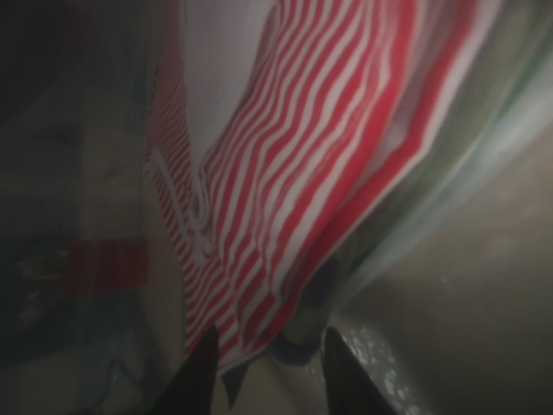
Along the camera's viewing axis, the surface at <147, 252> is 42.8 cm out.
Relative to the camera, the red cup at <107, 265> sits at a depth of 40.0 cm.
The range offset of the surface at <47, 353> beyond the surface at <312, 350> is 37.4 cm.
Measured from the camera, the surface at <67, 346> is 49.7 cm away.
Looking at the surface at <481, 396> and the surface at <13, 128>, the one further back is the surface at <13, 128>.
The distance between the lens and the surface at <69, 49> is 44.6 cm.
